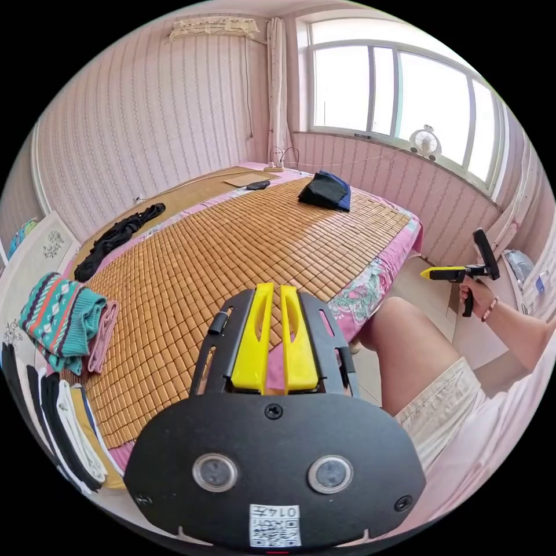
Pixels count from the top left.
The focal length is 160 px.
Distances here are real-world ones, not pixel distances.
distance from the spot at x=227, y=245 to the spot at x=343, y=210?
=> 61.0 cm
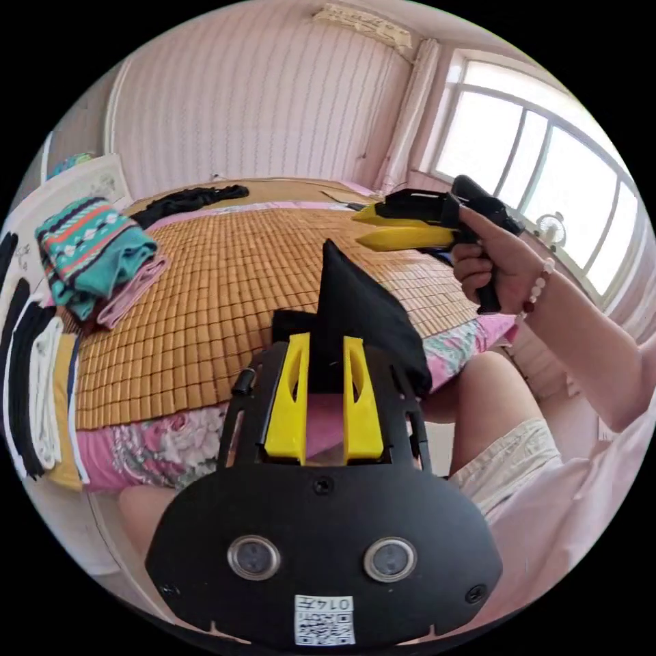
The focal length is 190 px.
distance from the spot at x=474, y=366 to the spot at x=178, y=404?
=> 63.5 cm
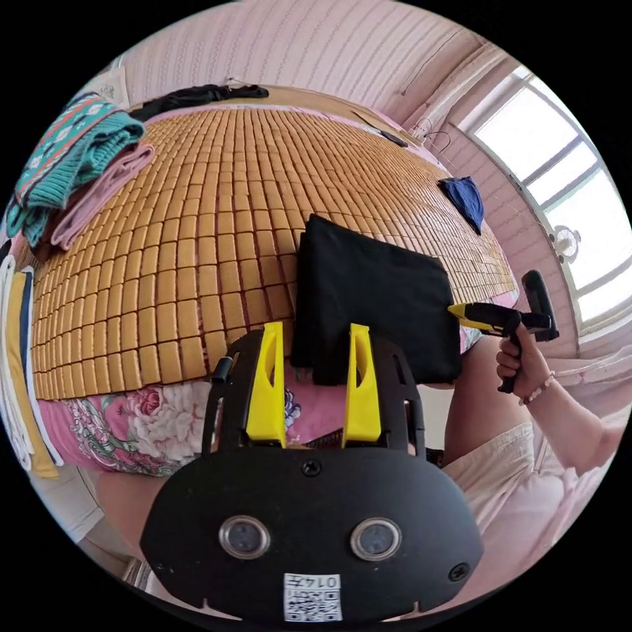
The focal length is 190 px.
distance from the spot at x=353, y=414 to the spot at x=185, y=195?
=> 35.0 cm
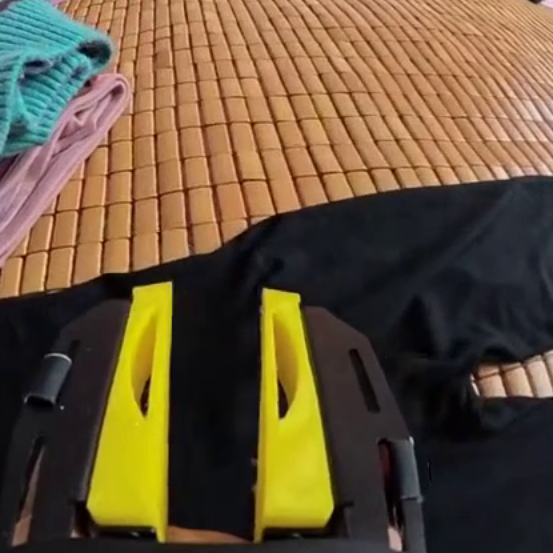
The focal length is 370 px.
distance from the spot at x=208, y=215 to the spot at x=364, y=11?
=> 49.7 cm
